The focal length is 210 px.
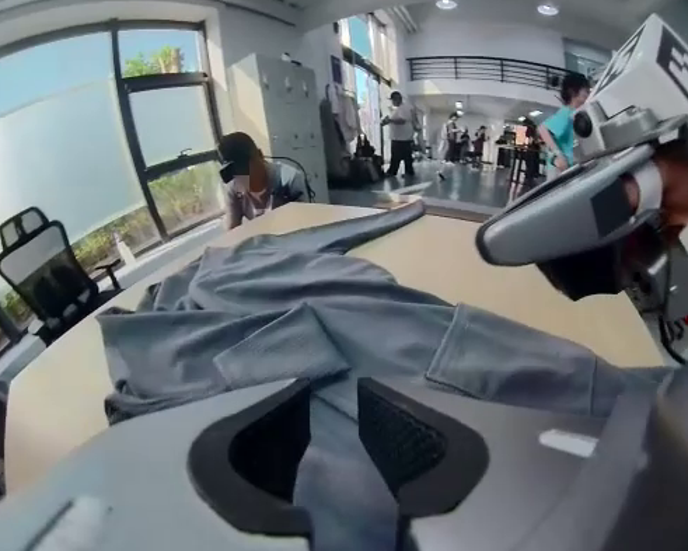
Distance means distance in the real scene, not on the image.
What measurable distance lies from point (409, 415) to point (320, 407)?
4.87 inches

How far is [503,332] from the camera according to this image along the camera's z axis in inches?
8.09

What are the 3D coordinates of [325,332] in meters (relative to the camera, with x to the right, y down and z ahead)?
(-0.020, 0.063, 0.226)

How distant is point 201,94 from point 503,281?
8.798 feet

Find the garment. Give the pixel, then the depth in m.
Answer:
(297, 302), 0.272 m

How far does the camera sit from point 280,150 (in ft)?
5.509

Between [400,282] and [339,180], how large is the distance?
2956 mm

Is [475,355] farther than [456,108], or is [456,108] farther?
[456,108]

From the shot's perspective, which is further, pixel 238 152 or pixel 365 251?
pixel 238 152

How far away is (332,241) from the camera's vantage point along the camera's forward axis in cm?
41.2

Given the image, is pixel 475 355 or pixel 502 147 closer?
pixel 475 355

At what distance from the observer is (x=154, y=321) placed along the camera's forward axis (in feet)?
0.706

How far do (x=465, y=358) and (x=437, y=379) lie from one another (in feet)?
0.115

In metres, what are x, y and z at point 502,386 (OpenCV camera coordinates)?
(0.150, 0.103, 0.161)

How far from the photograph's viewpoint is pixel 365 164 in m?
3.071

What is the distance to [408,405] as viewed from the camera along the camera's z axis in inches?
2.81

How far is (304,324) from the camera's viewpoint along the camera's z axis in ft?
0.761

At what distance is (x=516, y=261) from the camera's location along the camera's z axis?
0.084 meters
